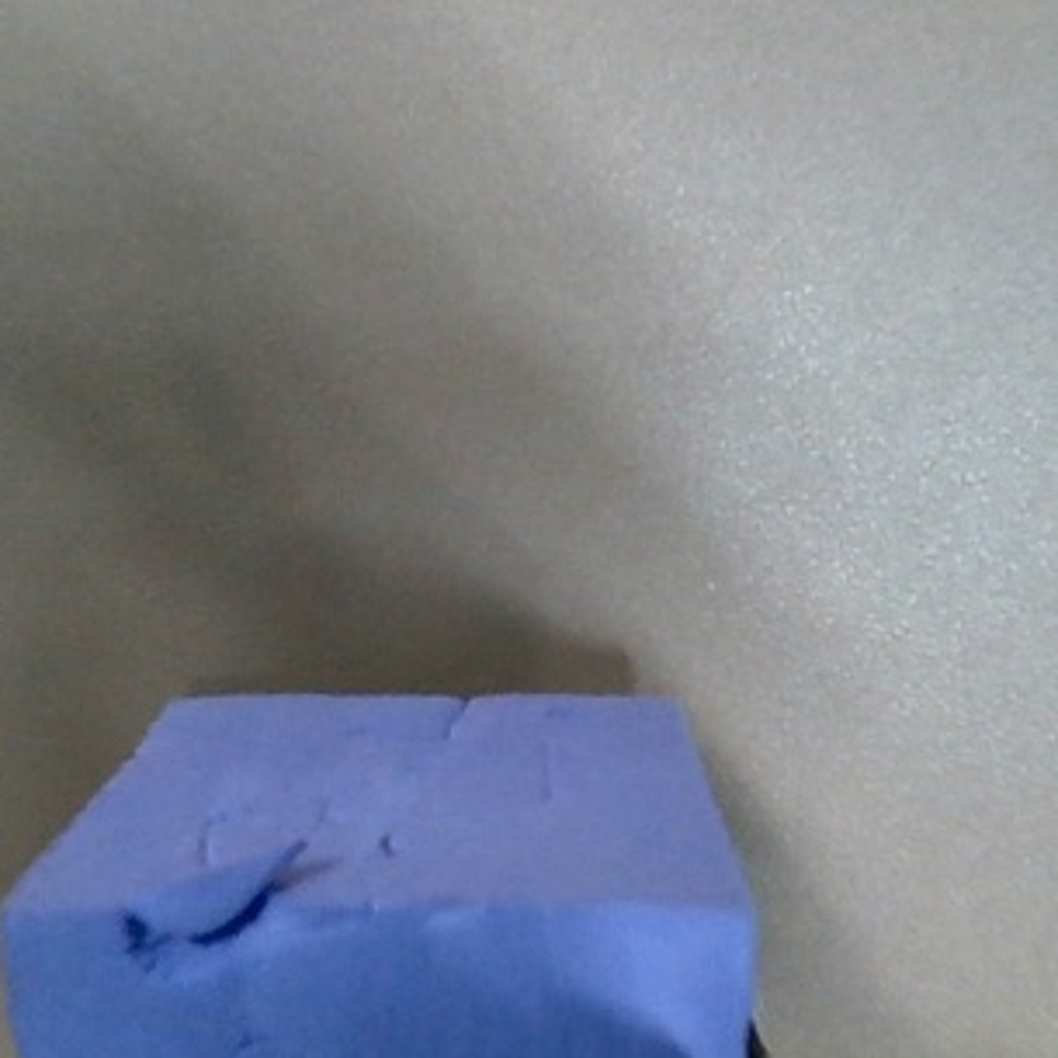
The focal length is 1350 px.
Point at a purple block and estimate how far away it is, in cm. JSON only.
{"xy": [383, 973], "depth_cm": 10.6}
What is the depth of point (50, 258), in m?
0.176
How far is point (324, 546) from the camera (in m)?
0.178
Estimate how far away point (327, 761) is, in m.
0.138
